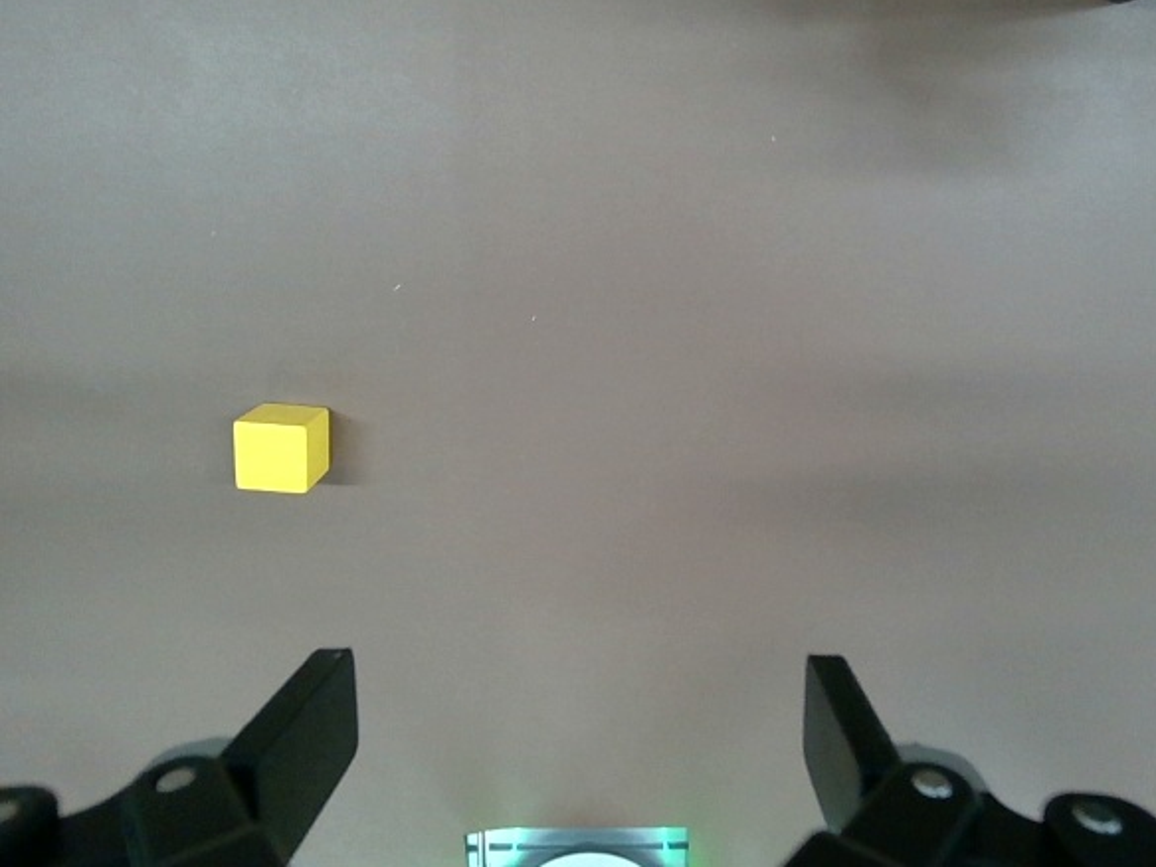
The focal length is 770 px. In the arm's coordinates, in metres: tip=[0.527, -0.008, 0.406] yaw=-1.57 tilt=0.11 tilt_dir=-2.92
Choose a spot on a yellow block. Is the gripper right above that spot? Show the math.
Yellow block: pixel (280, 440)
Spot straight below the gripper: (603, 351)
Gap right in the image ~ -0.223 m
Gap up in the image ~ -0.049 m
Image right, in the arm's axes = (cos(yaw), sin(yaw)) = (cos(-1.57), sin(-1.57)) = (0.001, -1.000)
Image up, in the arm's axes = (-sin(yaw), cos(yaw)) = (1.000, 0.001)
Move = gap right * image right + gap up * image up = -0.223 * (0.001, -1.000) + (-0.049) * (1.000, 0.001) = (-0.049, 0.223) m
Goal = tip + move = (0.527, -0.008) + (-0.049, 0.223) = (0.478, 0.215) m
Distance to move = sqrt((-0.049)**2 + 0.223**2) = 0.228 m
Lined up (within 0.02 m)? 0.228 >= 0.02, so no
